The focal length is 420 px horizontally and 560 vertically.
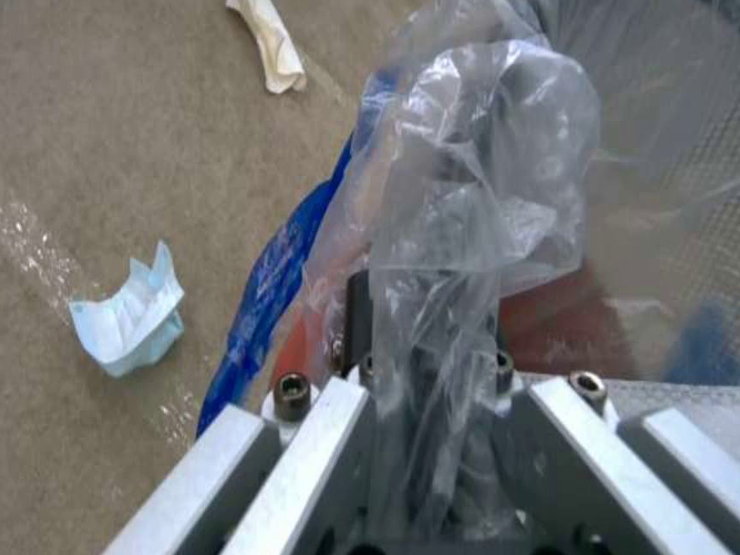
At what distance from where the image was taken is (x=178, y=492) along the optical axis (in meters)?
0.068

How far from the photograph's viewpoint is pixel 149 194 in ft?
1.709

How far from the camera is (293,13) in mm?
902

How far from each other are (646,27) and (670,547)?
12.7 cm

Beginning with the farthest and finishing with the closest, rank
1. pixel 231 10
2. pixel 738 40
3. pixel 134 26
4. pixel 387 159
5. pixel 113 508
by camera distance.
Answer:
pixel 231 10, pixel 134 26, pixel 113 508, pixel 738 40, pixel 387 159

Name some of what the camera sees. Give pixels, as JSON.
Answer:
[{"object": "plastic liner", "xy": [474, 180]}]

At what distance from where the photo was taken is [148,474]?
14.91 inches

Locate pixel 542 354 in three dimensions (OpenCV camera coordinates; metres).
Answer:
(0.091, 0.031, 0.223)

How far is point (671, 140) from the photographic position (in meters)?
0.167

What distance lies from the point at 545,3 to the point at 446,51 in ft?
0.092

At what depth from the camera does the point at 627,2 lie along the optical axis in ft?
0.410

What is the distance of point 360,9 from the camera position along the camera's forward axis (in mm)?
1060

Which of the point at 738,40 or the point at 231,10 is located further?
the point at 231,10

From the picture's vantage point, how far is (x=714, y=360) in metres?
0.212

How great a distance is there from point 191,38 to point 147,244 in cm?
35.9

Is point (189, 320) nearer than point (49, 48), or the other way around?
point (189, 320)

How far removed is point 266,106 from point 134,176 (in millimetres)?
249

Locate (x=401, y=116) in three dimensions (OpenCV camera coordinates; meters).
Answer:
(0.008, -0.031, 0.106)
